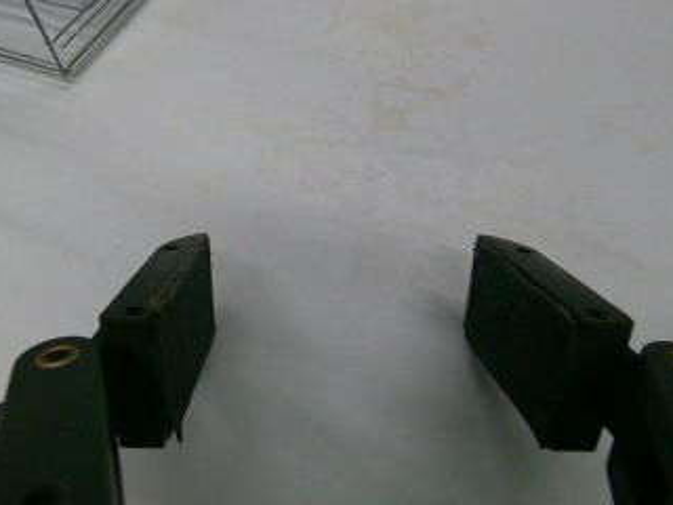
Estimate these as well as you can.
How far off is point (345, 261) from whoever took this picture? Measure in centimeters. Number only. 11.3
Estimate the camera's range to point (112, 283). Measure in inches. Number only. 3.8
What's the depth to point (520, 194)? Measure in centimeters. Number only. 12.1
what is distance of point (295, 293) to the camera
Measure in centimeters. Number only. 10.2
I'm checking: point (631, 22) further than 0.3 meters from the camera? no
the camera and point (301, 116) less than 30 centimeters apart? yes
